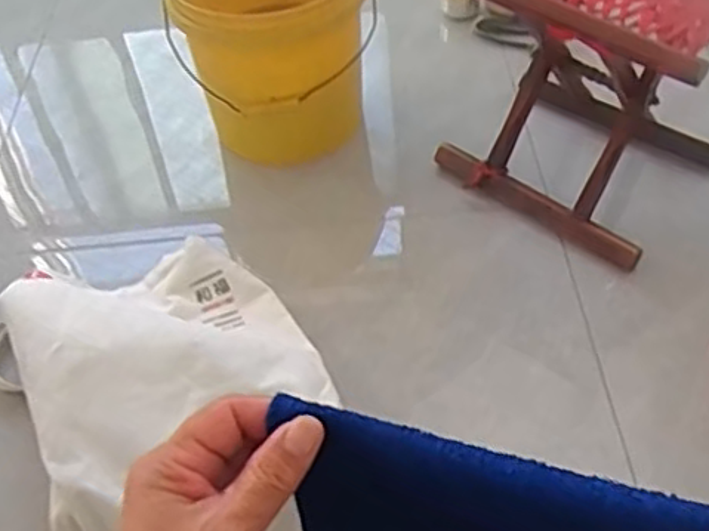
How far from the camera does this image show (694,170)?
3.789 feet

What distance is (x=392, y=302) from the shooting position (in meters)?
1.027

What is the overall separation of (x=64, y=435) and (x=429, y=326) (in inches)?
16.74

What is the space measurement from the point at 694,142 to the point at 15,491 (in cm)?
97.3

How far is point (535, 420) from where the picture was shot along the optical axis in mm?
910

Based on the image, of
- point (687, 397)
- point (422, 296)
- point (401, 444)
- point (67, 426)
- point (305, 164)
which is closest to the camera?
point (401, 444)

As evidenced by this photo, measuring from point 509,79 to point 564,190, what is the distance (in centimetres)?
20.0

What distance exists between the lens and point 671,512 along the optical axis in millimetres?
306

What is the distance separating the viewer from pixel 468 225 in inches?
42.79

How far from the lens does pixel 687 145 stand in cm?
117.3

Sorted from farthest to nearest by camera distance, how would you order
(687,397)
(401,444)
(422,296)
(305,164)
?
1. (305,164)
2. (422,296)
3. (687,397)
4. (401,444)

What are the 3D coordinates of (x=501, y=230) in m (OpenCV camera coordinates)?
(0.191, -0.047, 1.078)

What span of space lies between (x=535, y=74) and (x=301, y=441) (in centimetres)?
81.9

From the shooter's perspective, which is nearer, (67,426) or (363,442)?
(363,442)

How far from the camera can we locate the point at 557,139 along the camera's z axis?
1220 millimetres

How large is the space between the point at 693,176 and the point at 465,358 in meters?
0.453

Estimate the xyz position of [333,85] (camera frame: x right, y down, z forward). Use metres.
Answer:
(-0.028, -0.243, 1.103)

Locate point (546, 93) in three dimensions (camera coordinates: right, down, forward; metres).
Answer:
(0.278, -0.248, 1.179)

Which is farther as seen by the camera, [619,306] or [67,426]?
[619,306]

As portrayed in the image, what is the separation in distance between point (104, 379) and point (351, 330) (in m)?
0.293

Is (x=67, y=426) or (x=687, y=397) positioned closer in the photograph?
(x=67, y=426)

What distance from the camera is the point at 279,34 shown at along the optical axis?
1.006 m

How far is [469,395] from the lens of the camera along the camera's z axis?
37.01 inches
